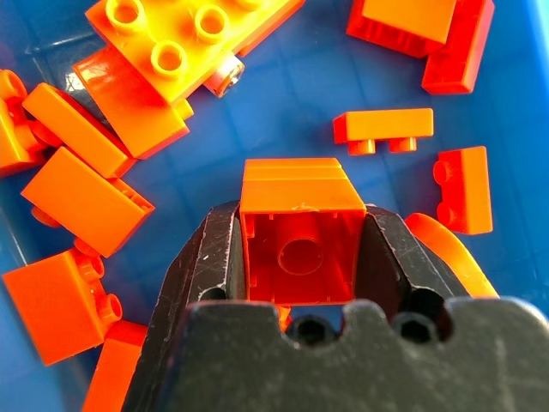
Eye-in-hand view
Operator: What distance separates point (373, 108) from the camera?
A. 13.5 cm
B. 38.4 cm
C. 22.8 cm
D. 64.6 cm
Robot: A
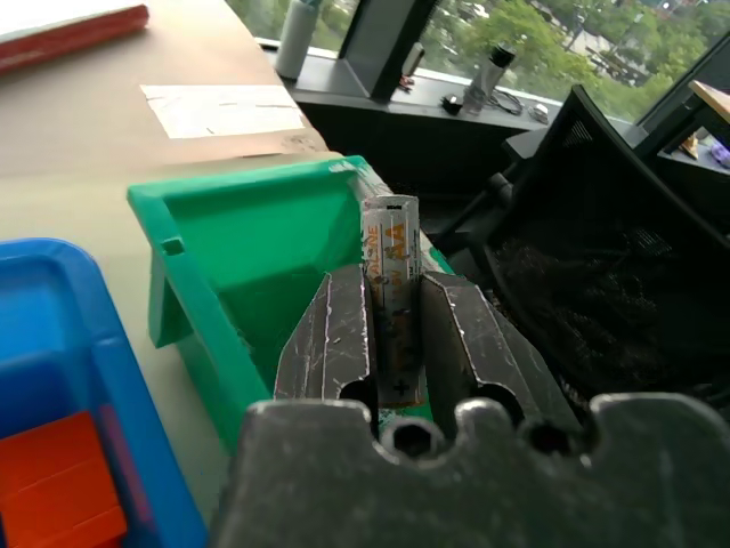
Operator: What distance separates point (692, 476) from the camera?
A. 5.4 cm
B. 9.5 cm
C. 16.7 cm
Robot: A
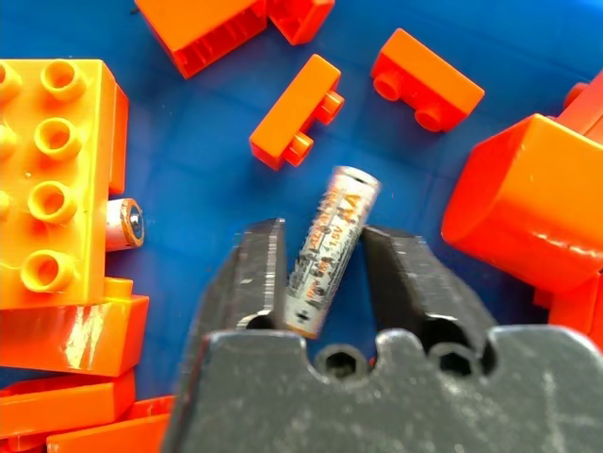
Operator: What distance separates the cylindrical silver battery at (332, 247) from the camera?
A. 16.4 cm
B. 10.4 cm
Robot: B
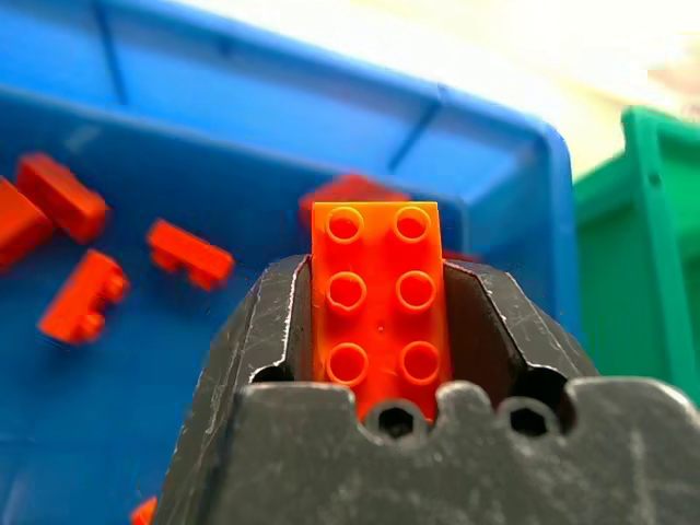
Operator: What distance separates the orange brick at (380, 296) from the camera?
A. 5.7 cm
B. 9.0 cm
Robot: B
